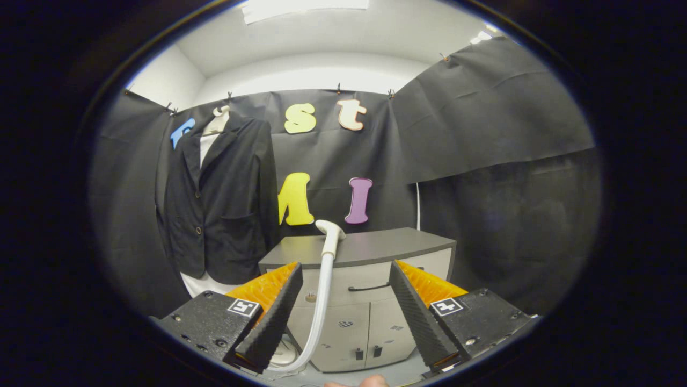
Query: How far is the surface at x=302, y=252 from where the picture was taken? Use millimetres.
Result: 436 millimetres.
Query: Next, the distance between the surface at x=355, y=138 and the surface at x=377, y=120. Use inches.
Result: 9.2 inches.
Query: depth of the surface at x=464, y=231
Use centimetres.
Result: 72.2 centimetres.
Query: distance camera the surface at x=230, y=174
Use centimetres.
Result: 43.8 centimetres.
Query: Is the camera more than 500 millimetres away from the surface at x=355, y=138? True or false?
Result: True.
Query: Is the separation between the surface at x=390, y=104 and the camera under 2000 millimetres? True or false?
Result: True.
